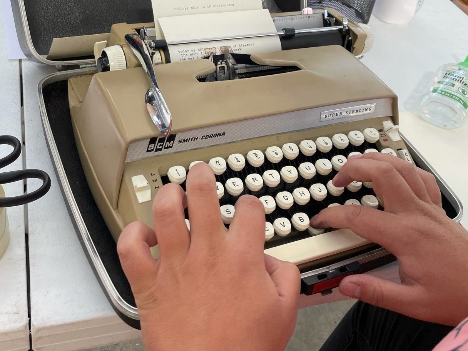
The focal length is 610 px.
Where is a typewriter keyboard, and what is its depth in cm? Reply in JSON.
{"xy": [292, 180], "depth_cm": 59.9}
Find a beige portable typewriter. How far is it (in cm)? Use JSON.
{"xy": [229, 133], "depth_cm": 59.8}
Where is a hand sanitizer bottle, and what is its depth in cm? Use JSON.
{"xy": [451, 94], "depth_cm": 79.8}
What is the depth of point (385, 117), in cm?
67.6
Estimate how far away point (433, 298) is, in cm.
53.4
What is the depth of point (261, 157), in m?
0.60
